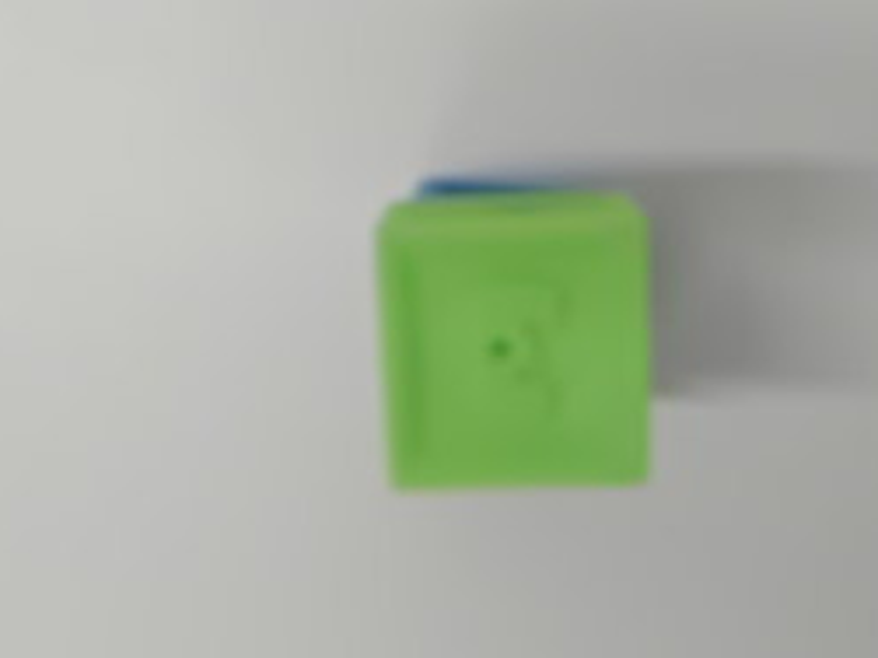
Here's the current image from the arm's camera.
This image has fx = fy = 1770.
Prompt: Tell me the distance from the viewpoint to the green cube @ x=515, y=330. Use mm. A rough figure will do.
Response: 357 millimeters

